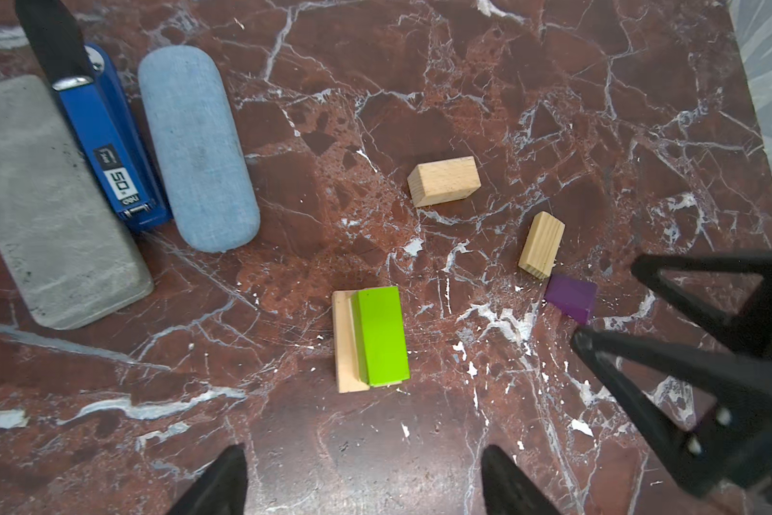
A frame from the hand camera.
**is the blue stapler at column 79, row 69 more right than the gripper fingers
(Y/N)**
N.

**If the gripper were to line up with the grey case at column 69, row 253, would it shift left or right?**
Left.

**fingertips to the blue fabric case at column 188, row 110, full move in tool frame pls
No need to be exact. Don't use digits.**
Thirteen centimetres left / nine centimetres up / twenty-two centimetres forward.

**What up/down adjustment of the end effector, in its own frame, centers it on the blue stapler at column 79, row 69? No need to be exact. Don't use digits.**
Eleven centimetres up.

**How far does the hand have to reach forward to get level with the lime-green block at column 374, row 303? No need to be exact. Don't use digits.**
Thirteen centimetres.

